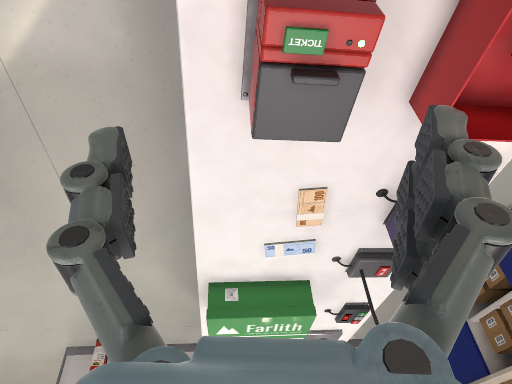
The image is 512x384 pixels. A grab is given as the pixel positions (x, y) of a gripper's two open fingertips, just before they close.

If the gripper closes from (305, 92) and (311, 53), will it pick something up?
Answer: Yes

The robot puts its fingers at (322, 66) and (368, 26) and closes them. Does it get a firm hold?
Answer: No

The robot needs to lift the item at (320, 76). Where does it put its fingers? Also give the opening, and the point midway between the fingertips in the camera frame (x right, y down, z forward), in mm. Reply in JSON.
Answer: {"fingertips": [[284, 66], [342, 81]], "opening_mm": 81, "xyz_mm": [74, -149, 432]}

